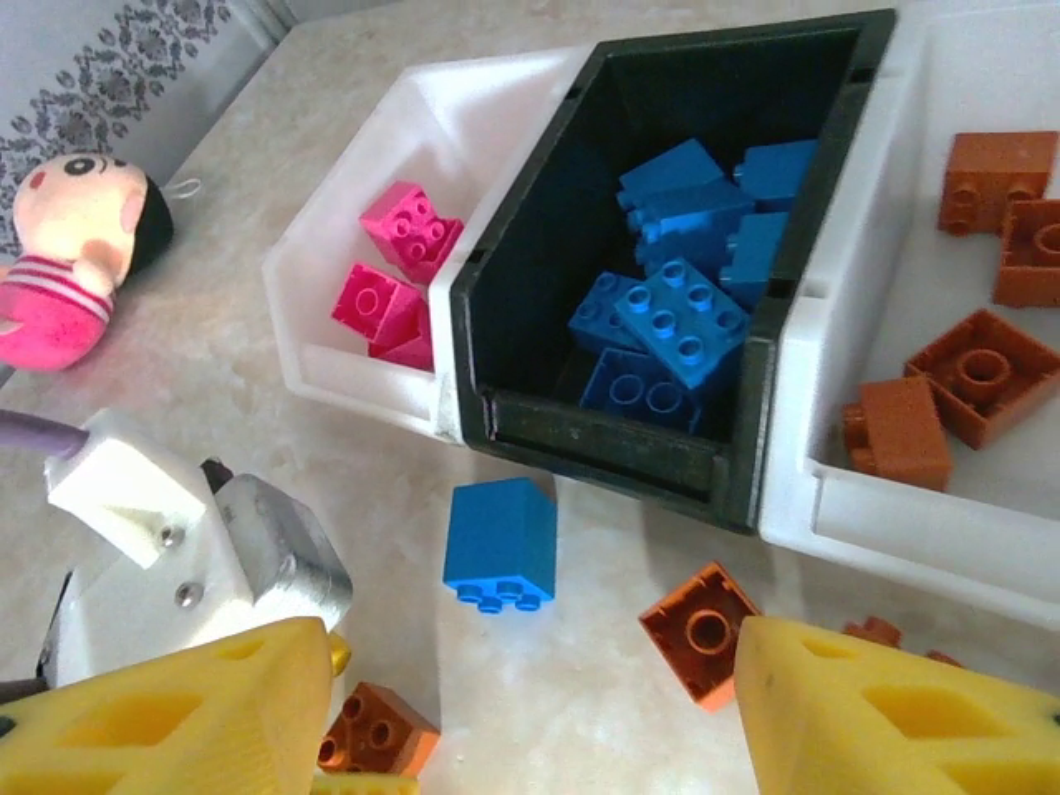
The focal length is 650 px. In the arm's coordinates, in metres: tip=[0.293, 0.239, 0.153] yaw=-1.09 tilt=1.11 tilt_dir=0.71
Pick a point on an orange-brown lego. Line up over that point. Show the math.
Orange-brown lego: at (693, 625)
Going straight down, the gripper lands at: (724, 759)
Offset right in the picture: about 0.000 m
Offset up in the picture: about 0.035 m
Picture right, in the arm's axes = (cos(yaw), sin(yaw)) = (cos(-1.09), sin(-1.09)) = (0.462, -0.887)
Picture up, in the arm's axes = (-sin(yaw), cos(yaw)) = (0.887, 0.462)
Move = offset right * picture right + offset up * picture up = 0.000 * (0.462, -0.887) + 0.035 * (0.887, 0.462) = (0.031, 0.016) m
Target = tip + move = (0.293, 0.239) + (0.031, 0.016) = (0.324, 0.255) m
Distance to move = sqrt(0.031^2 + 0.016^2) = 0.035 m
Lined up before moving (within 0.02 m)? 0.035 >= 0.02, so no
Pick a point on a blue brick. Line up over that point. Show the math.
Blue brick: at (502, 520)
Going straight down, the gripper lands at: (724, 759)
Offset right in the picture: about -0.061 m
Offset up in the picture: about 0.077 m
Picture right, in the arm's axes = (cos(yaw), sin(yaw)) = (cos(-1.09), sin(-1.09)) = (0.462, -0.887)
Picture up, in the arm's axes = (-sin(yaw), cos(yaw)) = (0.887, 0.462)
Move = offset right * picture right + offset up * picture up = -0.061 * (0.462, -0.887) + 0.077 * (0.887, 0.462) = (0.040, 0.090) m
Target = tip + move = (0.293, 0.239) + (0.040, 0.090) = (0.333, 0.329) m
Distance to move = sqrt(0.040^2 + 0.090^2) = 0.098 m
Lined up before moving (within 0.02 m)? 0.098 >= 0.02, so no
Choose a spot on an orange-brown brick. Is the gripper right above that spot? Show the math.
Orange-brown brick: at (891, 429)
Going straight down, the gripper lands at: (724, 759)
Offset right in the picture: about 0.070 m
Offset up in the picture: about 0.081 m
Picture right, in the arm's axes = (cos(yaw), sin(yaw)) = (cos(-1.09), sin(-1.09)) = (0.462, -0.887)
Picture up, in the arm's axes = (-sin(yaw), cos(yaw)) = (0.887, 0.462)
Move = offset right * picture right + offset up * picture up = 0.070 * (0.462, -0.887) + 0.081 * (0.887, 0.462) = (0.104, -0.025) m
Target = tip + move = (0.293, 0.239) + (0.104, -0.025) = (0.397, 0.214) m
Distance to move = sqrt(0.104^2 + (-0.025)^2) = 0.107 m
Lined up (within 0.02 m)? 0.107 >= 0.02, so no
